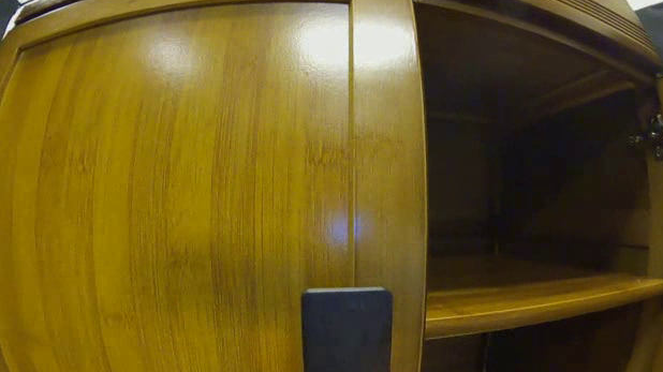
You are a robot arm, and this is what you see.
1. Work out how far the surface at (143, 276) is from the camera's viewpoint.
0.126 metres
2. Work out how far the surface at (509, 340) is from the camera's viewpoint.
0.445 metres
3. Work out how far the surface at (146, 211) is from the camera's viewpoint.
0.130 metres
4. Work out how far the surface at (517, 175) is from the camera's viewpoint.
0.444 metres
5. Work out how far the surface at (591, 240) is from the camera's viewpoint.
0.291 metres
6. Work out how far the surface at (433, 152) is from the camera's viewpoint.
0.488 metres
